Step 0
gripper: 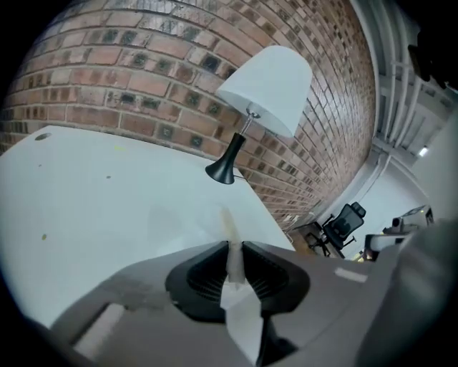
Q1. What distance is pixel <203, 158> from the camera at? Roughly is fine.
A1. Roughly 375 millimetres.

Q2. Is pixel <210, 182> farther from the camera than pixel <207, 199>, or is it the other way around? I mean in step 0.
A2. Pixel <210, 182>.

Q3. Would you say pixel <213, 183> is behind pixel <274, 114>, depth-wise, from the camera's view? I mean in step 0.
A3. Yes.

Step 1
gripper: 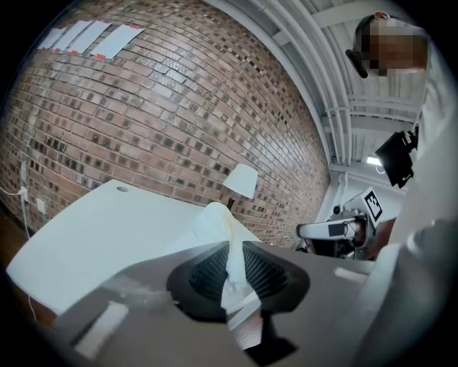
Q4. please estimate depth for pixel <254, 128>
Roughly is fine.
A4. Roughly 771 millimetres.

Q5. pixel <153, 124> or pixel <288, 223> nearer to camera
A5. Pixel <153, 124>.

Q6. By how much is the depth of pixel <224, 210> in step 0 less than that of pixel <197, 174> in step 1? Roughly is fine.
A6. 433 millimetres.

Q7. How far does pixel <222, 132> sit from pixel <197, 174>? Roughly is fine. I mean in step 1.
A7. Roughly 318 millimetres.

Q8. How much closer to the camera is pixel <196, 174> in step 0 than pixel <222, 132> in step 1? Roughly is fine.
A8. 385 millimetres.

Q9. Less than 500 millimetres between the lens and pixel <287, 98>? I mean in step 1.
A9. No.

